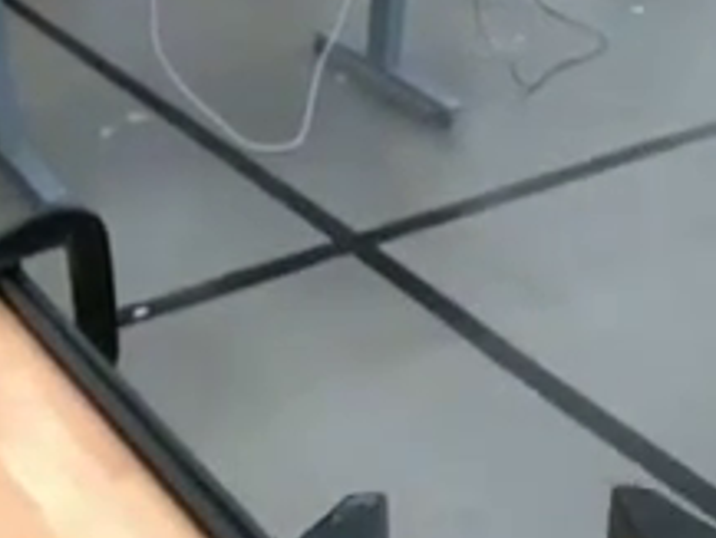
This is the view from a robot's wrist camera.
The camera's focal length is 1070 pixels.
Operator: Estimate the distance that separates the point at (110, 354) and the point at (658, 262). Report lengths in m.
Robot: 1.91 meters
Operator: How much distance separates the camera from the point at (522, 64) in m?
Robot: 3.53 meters
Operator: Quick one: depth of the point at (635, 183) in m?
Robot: 2.86 meters
